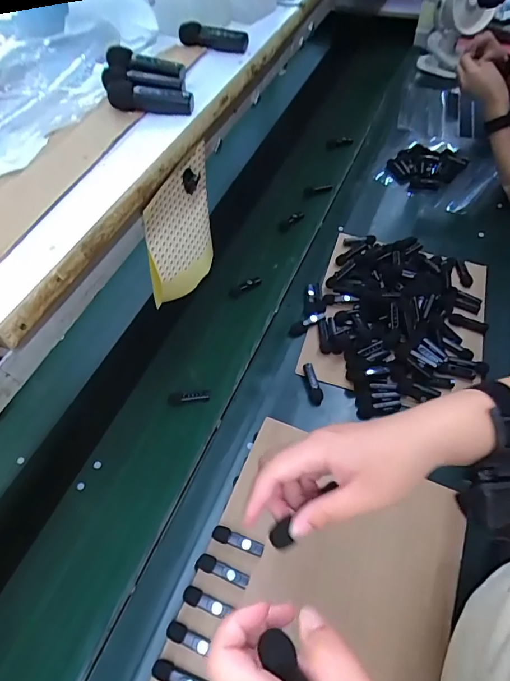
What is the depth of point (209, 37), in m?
0.391
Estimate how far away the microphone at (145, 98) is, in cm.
33.2
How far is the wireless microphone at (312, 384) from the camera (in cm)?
70.6
